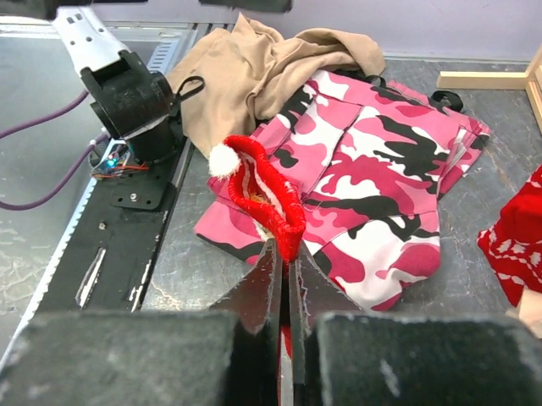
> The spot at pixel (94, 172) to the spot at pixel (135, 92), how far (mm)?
It comes to 164 mm.
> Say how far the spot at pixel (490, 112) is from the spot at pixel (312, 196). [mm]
Roughly 313 mm.
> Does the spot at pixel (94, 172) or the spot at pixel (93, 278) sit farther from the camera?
The spot at pixel (94, 172).
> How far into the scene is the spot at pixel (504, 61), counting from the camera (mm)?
594 mm, roughly.
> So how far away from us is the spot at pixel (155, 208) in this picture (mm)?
About 481 mm.
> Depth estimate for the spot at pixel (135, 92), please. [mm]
I'd say 409 mm.
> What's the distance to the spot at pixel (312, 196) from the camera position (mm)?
Roughly 440 mm from the viewpoint.
